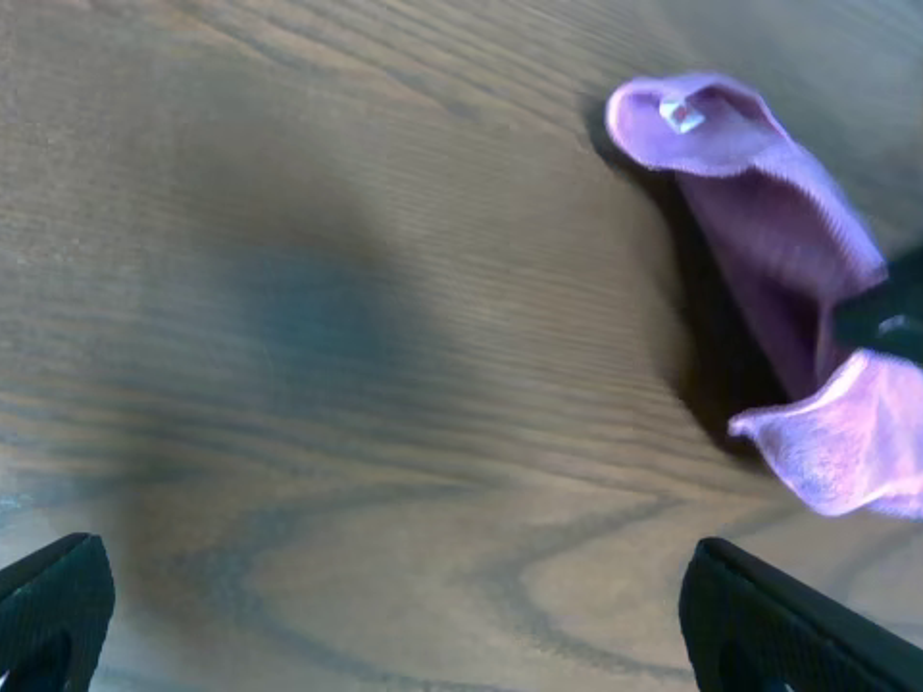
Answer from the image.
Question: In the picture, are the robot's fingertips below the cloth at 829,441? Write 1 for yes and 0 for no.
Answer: 1.

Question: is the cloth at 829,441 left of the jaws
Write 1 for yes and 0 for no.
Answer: 0

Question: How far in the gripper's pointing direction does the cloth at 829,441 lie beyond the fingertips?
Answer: Estimated 14.8 cm.

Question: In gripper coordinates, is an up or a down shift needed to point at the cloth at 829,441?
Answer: Go down.

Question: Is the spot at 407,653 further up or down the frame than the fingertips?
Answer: In the frame, the spot at 407,653 appears further down.

